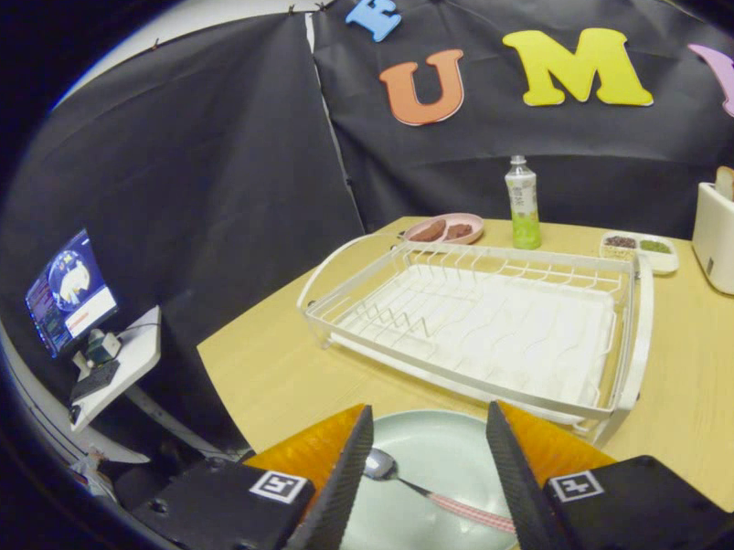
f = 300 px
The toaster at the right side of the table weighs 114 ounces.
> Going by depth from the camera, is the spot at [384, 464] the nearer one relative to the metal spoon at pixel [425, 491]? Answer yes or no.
No
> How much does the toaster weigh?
The toaster weighs 114 ounces.
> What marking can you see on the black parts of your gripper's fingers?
Each one has a square black-and-white marker on it.
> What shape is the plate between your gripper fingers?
The plate is round.
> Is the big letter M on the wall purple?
No, the M is yellow.
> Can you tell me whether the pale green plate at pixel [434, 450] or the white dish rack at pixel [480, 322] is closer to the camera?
pale green plate
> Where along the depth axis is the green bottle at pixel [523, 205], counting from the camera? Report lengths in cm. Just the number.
48.9
